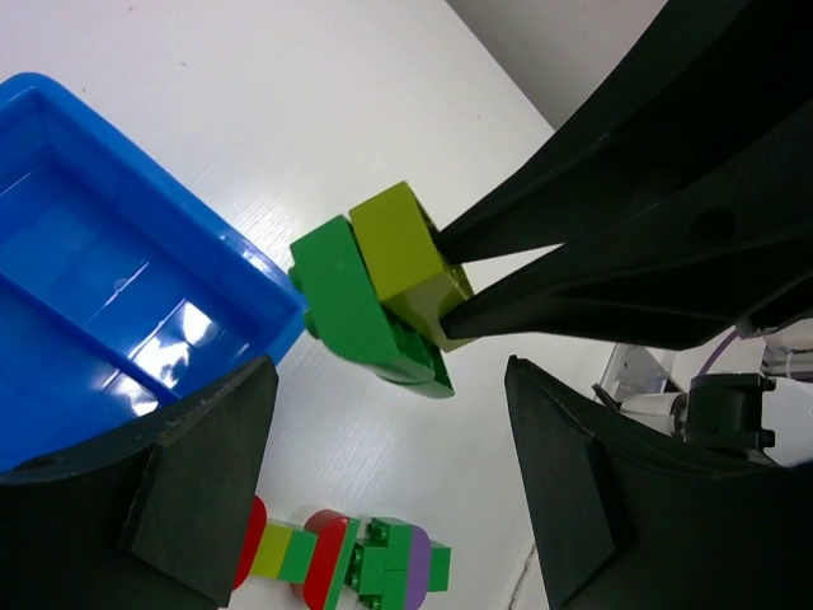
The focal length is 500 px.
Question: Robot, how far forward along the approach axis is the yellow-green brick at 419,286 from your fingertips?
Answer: 0.5 cm

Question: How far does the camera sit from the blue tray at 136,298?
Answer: 33.3 cm

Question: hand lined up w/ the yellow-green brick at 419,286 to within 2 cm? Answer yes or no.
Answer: no

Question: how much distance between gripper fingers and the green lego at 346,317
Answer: 2.7 cm

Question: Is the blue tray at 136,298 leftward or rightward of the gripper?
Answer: left

